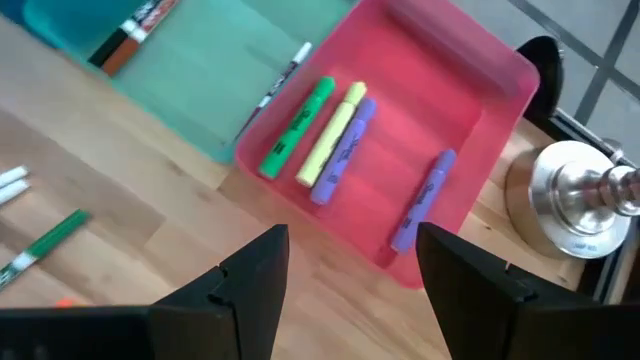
Work out whether the surface at <507, 300> or the surface at <473, 25> is the more distant one. Reply in plain English.
=> My answer is the surface at <473, 25>.
What is the depth value of the surface at <268, 213>? Reply in plain English.
=> It's about 30.5 centimetres away.
What's the camera depth reading for the surface at <161, 229>? Reply in plain English.
=> About 28.4 centimetres.
How far into the scene is the surface at <299, 112>, counting from the camera? Reply in plain English.
=> 31.3 centimetres or so.
Estimate the distance from the camera to the surface at <238, 87>. Reply in plain English.
=> It's roughly 32.2 centimetres from the lens.
If I'm looking through this camera, how far away is the surface at <360, 252>? Reply in plain English.
=> It's roughly 30.4 centimetres from the lens.
